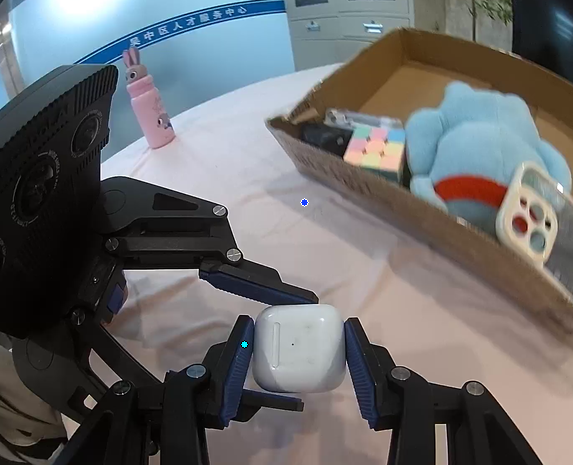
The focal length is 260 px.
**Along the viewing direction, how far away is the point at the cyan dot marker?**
around 96 millimetres

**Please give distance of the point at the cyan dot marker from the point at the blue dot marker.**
around 215 millimetres

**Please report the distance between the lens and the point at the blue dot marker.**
around 293 millimetres

